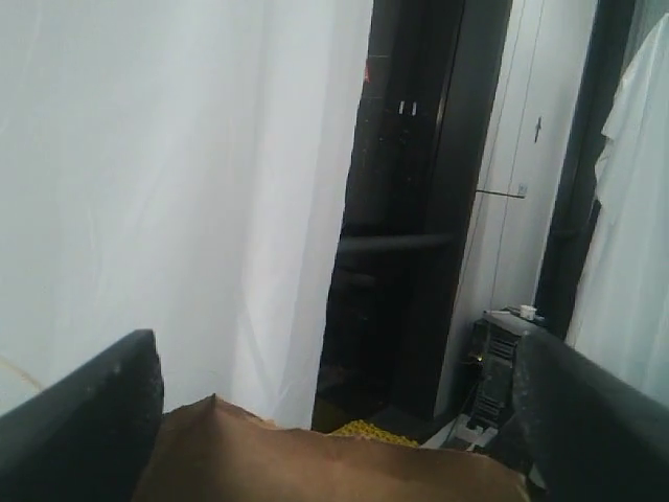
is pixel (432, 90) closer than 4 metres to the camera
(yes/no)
yes
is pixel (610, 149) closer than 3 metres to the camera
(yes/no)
yes
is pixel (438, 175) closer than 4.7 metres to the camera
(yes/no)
yes
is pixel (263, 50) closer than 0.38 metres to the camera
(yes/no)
no
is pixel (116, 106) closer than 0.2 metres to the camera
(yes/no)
no
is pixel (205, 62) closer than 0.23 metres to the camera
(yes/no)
no
